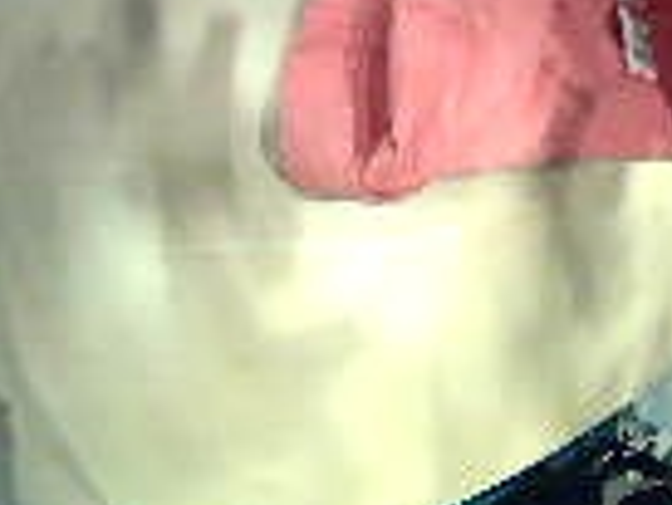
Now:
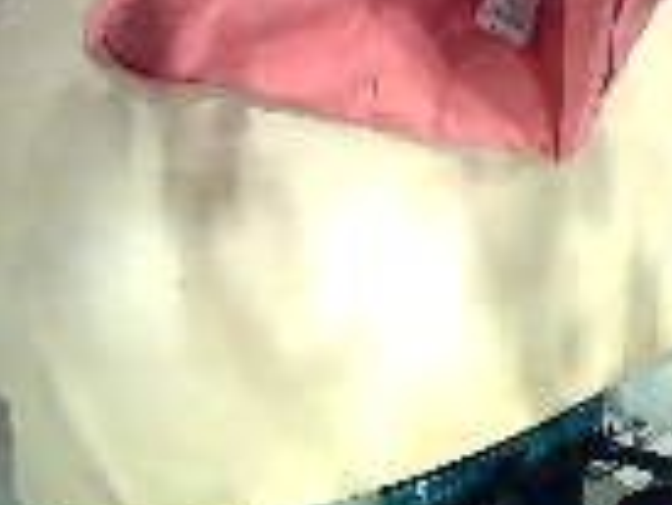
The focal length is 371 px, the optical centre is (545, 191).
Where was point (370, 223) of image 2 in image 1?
[428, 288]
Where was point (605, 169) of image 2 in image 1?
[638, 204]
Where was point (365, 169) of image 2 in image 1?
[422, 236]
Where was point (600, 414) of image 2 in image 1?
[617, 423]
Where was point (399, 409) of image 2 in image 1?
[452, 448]
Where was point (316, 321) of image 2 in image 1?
[378, 384]
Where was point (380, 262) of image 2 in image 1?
[437, 323]
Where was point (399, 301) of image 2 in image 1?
[455, 355]
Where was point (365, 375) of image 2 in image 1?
[423, 424]
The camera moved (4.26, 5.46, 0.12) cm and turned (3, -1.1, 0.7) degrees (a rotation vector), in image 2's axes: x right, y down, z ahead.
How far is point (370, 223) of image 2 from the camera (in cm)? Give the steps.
Match in image 1: (428, 288)
Lens distortion: too large to triangulate
Estimated depth ≈ 22.5 cm
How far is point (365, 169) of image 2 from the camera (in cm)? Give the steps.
Match in image 1: (422, 236)
Lens distortion: too large to triangulate
Estimated depth ≈ 22.1 cm
